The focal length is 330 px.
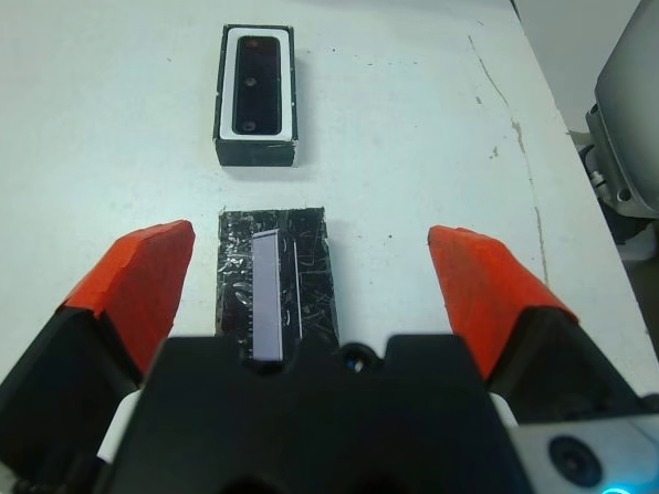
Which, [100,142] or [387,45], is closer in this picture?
[100,142]

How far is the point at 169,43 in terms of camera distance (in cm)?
25.3

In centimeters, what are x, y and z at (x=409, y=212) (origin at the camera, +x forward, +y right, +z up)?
(20.5, 4.8, 2.1)

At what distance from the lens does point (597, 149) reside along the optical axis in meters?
0.27

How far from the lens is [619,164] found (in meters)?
0.24

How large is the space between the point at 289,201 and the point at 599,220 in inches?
7.67

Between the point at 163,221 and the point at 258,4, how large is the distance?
0.21 meters

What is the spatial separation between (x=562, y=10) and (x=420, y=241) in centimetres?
39.0

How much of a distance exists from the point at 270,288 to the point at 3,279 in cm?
14.5

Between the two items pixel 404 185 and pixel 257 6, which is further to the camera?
pixel 257 6

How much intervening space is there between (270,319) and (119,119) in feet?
0.58

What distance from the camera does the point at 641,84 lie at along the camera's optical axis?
0.743 ft

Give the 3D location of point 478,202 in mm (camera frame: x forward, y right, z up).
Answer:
(213, 92, 27)

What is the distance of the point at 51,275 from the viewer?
0.546ft

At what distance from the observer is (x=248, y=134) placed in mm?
193

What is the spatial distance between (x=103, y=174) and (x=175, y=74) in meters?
0.09

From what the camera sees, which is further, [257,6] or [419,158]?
[257,6]

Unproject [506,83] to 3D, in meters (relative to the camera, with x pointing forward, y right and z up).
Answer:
(0.266, 0.135, 0.125)

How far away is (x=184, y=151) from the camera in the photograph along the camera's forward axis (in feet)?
0.69

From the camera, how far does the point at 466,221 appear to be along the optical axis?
0.21 m

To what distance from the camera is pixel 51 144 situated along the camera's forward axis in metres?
0.20
